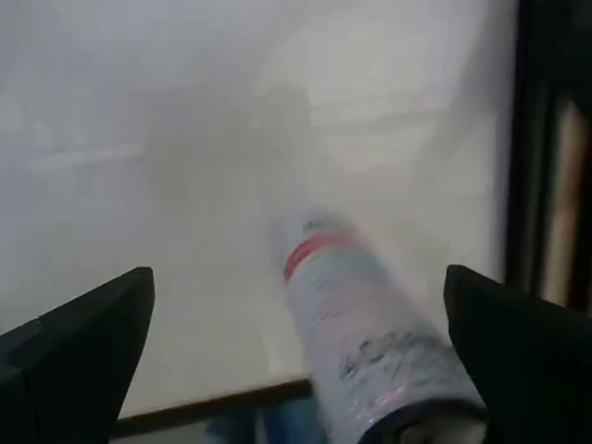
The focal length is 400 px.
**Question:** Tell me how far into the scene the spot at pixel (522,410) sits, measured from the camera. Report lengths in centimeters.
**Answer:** Its depth is about 8 centimeters.

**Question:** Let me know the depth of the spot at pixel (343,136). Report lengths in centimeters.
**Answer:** Maybe 26 centimeters.

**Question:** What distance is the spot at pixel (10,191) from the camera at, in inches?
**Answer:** It's 9 inches away.

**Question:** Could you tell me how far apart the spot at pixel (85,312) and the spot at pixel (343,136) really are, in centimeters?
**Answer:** Estimated: 21 centimeters.

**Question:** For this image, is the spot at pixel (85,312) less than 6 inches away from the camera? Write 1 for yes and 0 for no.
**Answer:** 1

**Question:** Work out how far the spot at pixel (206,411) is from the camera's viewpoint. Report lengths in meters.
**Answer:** Roughly 0.31 meters from the viewpoint.

